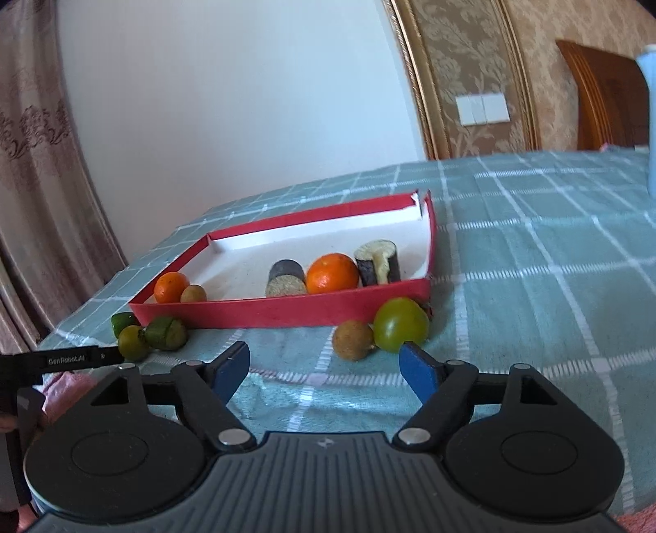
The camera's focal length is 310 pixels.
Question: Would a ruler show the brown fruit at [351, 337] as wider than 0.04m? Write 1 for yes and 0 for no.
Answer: 0

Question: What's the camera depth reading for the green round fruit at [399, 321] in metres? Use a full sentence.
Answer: Relative to the camera, the green round fruit at [399, 321] sits at a depth of 0.173m.

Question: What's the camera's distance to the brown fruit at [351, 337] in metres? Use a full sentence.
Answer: The camera depth at the brown fruit at [351, 337] is 0.184m.

